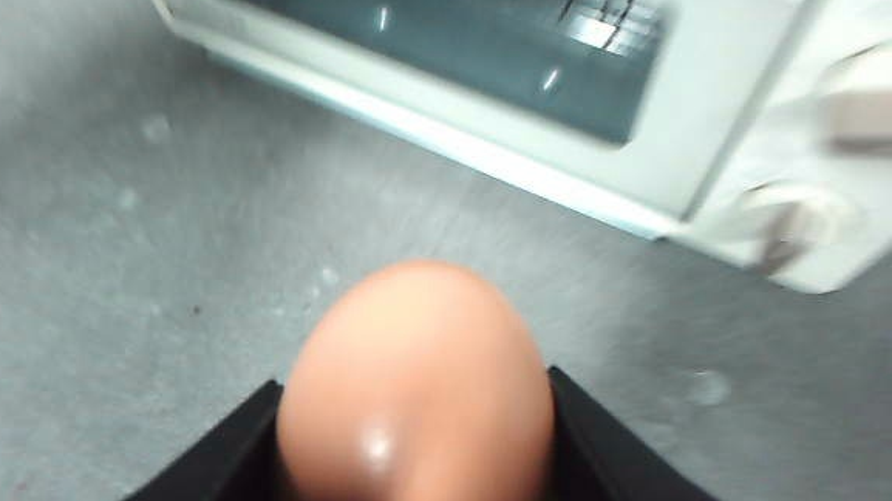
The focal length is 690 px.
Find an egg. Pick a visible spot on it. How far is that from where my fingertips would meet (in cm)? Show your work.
Where the fingertips would meet: pixel (415, 395), depth ~ 12.3 cm
Egg: pixel (416, 416), depth ~ 8.8 cm
Ahead = object depth - fingertip depth = 8.8 - 12.3 = -3.5 cm
Right of the fingertips ~ 0.0 cm
Down from the fingertips ~ -0.6 cm
Distance = sqrt(ahead**2 + right**2 + down**2) = sqrt((-3.5)**2 + 0.0**2 + (-0.6)**2) = 3.6 cm
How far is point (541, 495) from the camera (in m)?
0.095
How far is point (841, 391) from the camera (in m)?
0.309
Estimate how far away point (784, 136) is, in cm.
22.9
